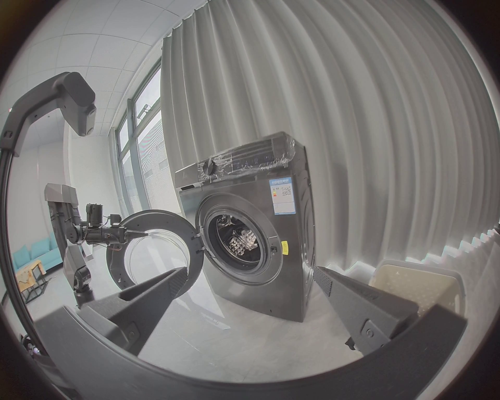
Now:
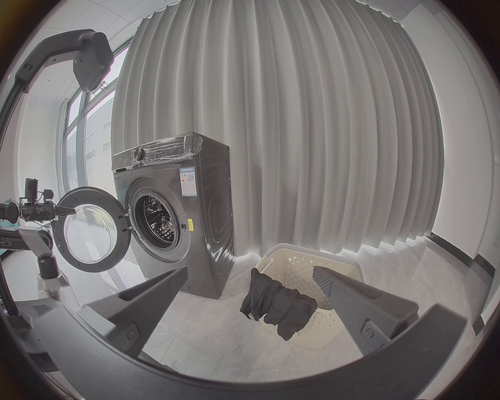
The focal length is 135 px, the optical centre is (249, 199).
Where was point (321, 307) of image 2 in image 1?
hidden
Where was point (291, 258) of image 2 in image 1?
[393, 275]
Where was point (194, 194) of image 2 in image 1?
[292, 211]
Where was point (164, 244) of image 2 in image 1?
[244, 265]
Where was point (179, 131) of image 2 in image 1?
[242, 139]
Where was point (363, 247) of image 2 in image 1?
[445, 249]
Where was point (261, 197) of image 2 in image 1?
[346, 202]
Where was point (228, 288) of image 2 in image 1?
[311, 308]
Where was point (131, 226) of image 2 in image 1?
[204, 247]
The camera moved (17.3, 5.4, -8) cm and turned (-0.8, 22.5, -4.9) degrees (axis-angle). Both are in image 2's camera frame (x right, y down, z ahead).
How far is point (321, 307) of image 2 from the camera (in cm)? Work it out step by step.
In image 1: hidden, so can't triangulate
Estimated depth ≈ 53.0 cm
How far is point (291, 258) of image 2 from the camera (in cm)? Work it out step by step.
In image 1: (393, 275)
Lens distortion: too large to triangulate
Estimated depth ≈ 59.0 cm
